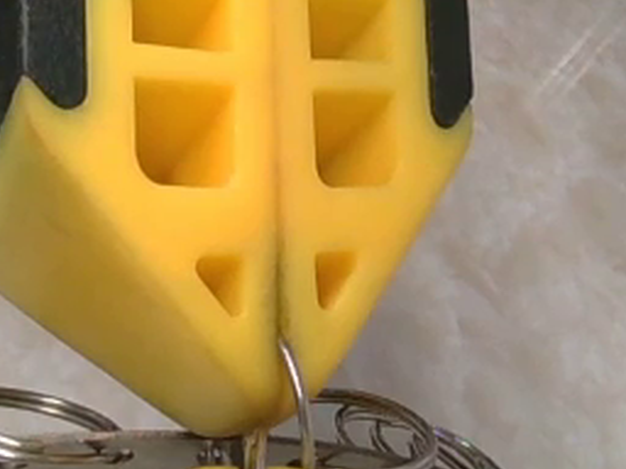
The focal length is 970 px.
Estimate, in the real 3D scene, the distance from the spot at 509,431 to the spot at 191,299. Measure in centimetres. approximately 39.4 centimetres
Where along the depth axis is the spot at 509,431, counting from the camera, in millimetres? approximately 461 millimetres
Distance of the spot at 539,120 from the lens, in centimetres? approximately 61.5 centimetres
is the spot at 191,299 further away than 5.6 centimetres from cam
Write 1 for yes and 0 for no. 1
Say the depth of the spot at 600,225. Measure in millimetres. approximately 579 millimetres
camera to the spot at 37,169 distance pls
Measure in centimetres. approximately 8.6 centimetres
